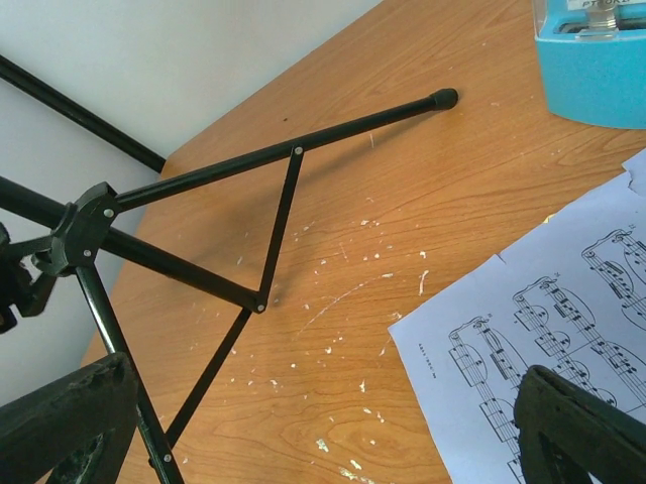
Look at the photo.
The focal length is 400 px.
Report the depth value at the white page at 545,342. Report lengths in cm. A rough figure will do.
around 22 cm
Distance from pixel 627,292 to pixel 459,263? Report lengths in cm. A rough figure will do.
around 10 cm
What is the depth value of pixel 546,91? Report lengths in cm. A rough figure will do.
around 28 cm
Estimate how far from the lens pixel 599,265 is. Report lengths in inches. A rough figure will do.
around 9 in
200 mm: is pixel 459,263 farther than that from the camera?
yep
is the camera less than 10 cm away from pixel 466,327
nope
